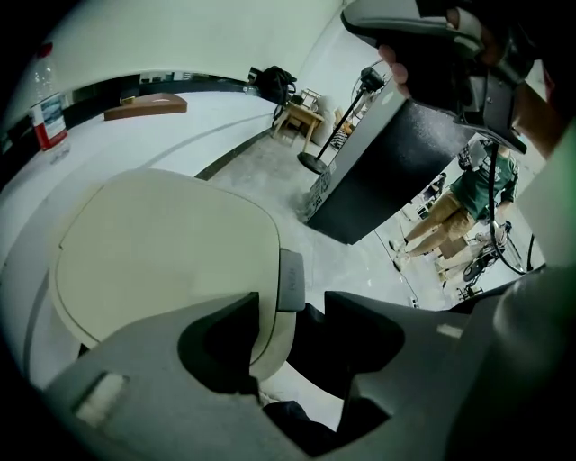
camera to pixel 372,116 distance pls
Around 48 centimeters.
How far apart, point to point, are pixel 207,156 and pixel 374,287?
Around 120 centimeters.
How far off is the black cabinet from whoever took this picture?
Around 51 centimeters.
